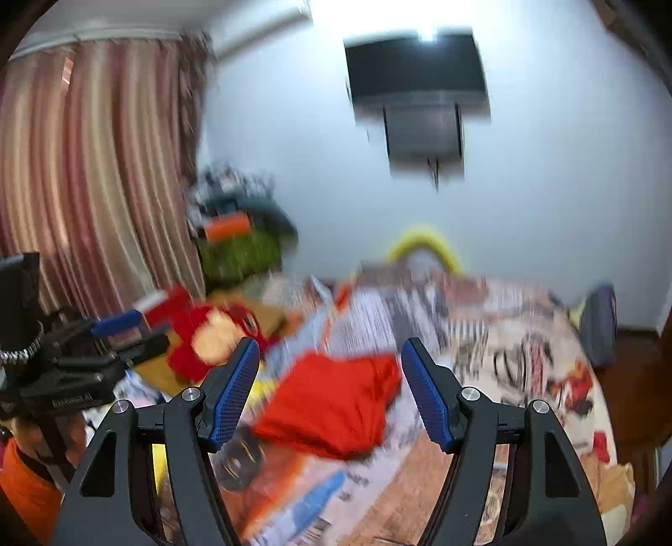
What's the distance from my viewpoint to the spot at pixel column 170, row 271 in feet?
about 4.9 feet
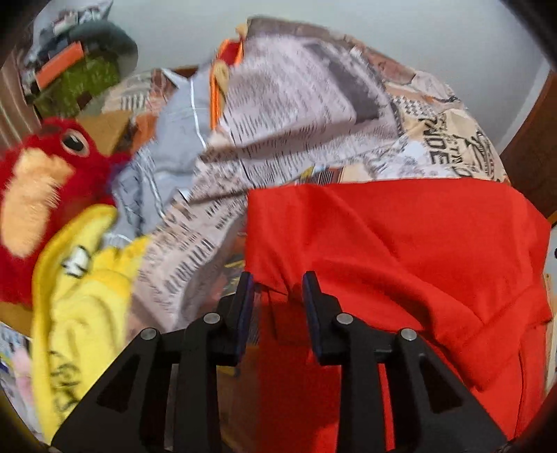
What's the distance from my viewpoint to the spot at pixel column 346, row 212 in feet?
about 0.6 feet
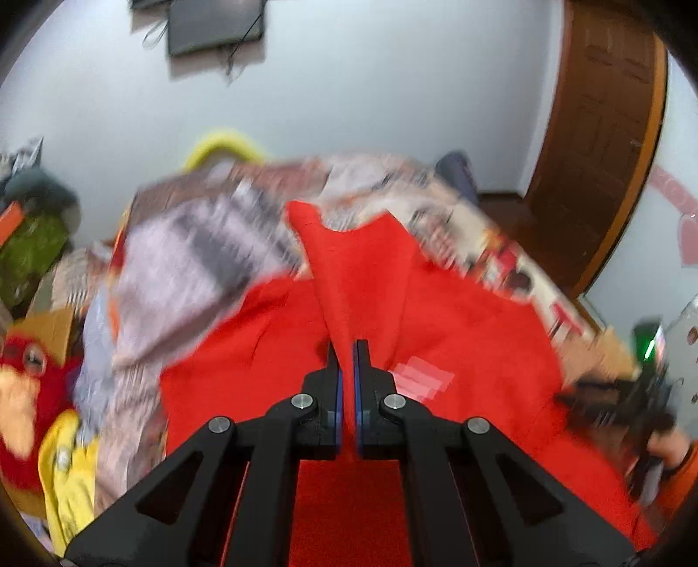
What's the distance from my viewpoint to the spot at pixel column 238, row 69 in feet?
about 2.5 feet
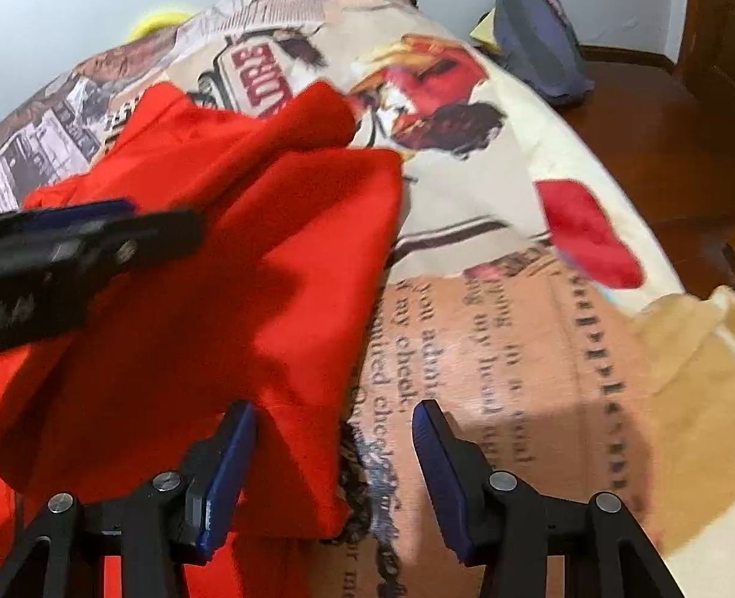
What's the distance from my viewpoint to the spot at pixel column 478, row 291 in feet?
about 0.5 feet
